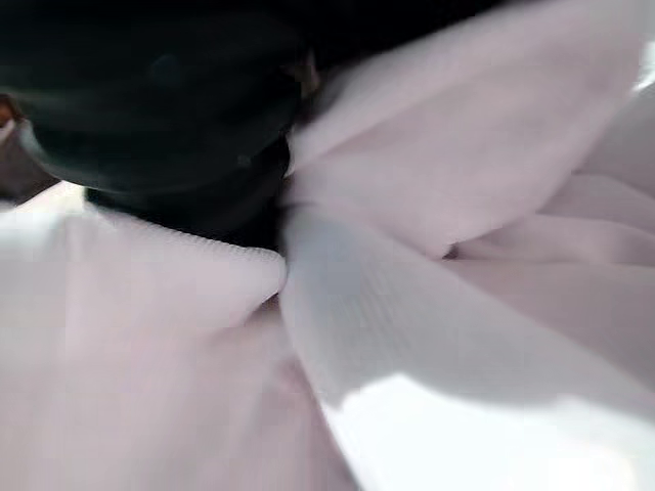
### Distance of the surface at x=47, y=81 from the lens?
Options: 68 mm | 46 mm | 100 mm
46 mm

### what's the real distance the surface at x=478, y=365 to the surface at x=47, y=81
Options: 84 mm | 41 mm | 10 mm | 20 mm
84 mm

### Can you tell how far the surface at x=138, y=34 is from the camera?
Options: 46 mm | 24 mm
46 mm

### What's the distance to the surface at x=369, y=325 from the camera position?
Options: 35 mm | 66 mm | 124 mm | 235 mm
66 mm

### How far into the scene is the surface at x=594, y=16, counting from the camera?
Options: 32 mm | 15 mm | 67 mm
67 mm

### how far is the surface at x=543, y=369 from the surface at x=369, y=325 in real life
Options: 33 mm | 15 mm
33 mm

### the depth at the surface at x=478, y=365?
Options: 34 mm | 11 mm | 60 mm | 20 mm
60 mm

